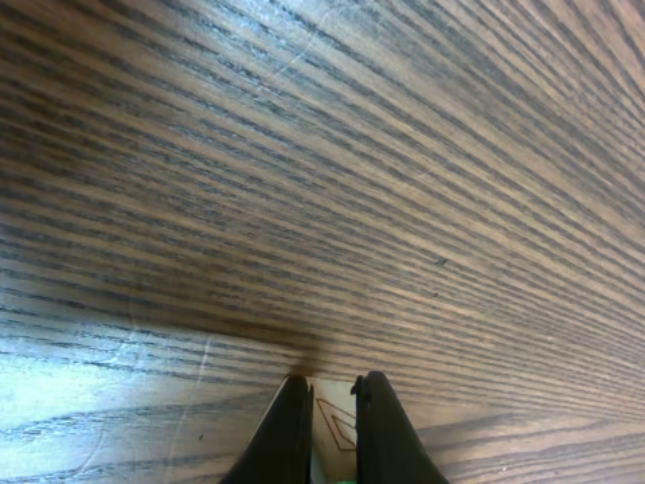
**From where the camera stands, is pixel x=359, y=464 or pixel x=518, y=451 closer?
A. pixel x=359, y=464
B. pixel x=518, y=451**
A

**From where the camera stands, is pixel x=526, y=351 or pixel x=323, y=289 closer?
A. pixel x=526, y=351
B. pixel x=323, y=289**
B

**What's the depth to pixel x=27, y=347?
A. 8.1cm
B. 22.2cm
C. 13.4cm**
A

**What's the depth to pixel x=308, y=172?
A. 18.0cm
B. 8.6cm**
B

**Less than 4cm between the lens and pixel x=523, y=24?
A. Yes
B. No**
B

